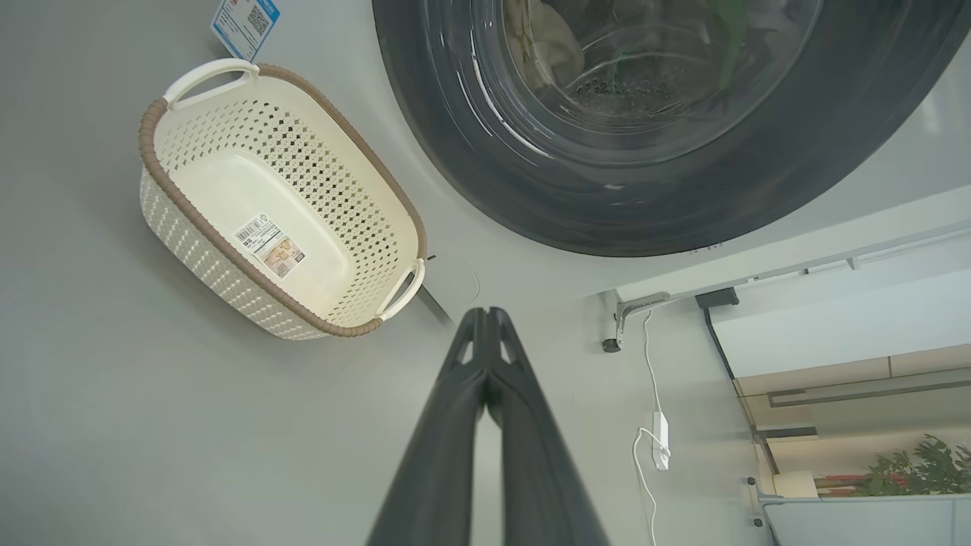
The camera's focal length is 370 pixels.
Camera-to-cream basket range? [centimetres] No need to be exact.
about 42 cm
width of the cream basket? [centimetres] No need to be exact.
about 30 cm
Please compute the straight-line distance between the cream basket and the power strip. [centimetres] No need to be exact.
about 169 cm
How far does the camera sit from the power strip? [centimetres] No need to be exact.
about 145 cm
